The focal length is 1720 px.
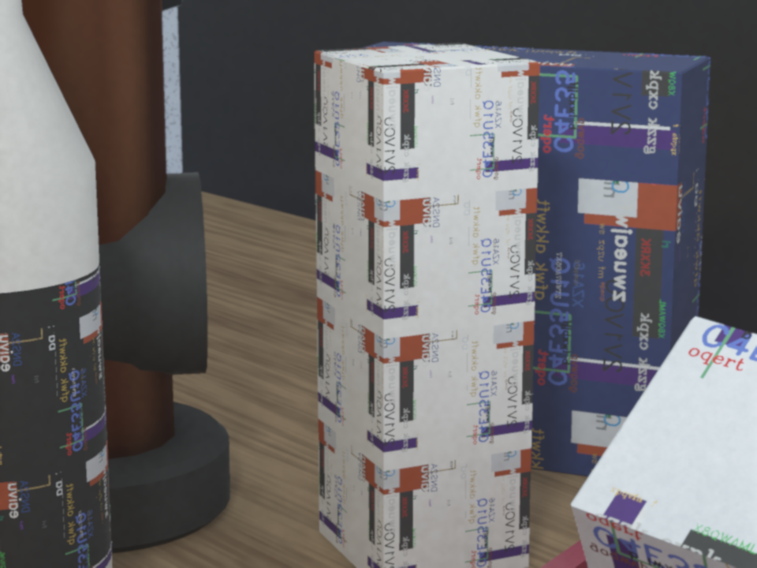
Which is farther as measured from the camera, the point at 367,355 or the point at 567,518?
the point at 567,518

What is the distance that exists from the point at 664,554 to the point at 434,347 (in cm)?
29.9

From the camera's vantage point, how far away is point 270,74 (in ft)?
5.06

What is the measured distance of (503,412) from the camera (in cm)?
69.3

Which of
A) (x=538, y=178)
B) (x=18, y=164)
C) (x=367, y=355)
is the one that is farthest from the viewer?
(x=538, y=178)

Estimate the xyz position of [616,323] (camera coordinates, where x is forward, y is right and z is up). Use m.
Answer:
(0.796, 0.110, -0.018)

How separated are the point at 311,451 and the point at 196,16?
842mm

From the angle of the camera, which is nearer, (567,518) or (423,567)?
(423,567)

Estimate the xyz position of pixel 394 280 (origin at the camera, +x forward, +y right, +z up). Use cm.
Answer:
(66.0, 0.6, 0.1)

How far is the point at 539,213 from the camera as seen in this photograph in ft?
2.62

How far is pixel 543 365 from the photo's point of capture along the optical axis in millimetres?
814

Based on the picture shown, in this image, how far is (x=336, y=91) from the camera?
2.239 ft

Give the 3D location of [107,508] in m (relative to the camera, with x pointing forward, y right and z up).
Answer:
(0.622, -0.098, -0.081)

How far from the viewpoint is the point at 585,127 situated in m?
0.78

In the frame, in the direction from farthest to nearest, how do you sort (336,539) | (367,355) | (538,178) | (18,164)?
(538,178) → (336,539) → (367,355) → (18,164)

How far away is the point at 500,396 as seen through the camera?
0.69m

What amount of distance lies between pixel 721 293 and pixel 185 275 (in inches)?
22.57

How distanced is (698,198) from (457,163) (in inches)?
7.82

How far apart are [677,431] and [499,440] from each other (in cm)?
30.3

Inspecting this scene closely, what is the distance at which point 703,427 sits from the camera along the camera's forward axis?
1.291 feet

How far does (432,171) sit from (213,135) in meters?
0.99

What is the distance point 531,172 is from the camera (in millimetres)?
673

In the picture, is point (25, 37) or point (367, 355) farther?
point (367, 355)
